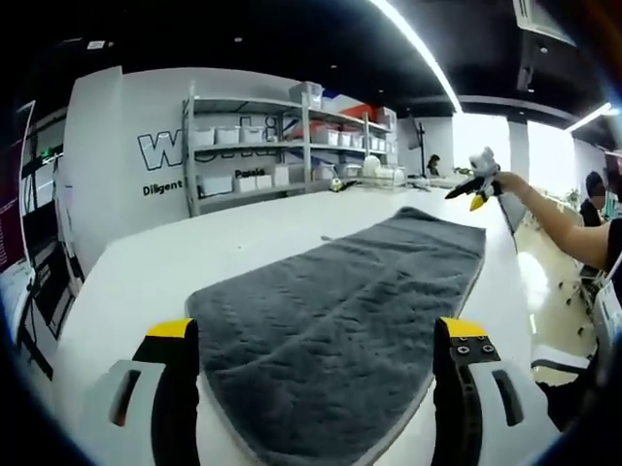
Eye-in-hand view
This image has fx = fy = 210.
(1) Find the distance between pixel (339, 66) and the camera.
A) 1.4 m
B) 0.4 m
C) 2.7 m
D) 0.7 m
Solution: C
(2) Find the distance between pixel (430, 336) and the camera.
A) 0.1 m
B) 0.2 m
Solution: B
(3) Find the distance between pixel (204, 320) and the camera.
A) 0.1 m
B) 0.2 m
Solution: B
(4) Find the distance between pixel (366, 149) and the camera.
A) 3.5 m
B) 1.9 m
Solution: A
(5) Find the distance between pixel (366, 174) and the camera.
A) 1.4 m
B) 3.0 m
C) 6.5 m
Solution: A
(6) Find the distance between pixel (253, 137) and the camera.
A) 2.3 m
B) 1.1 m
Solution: A
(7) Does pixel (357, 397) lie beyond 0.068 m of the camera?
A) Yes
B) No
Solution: A
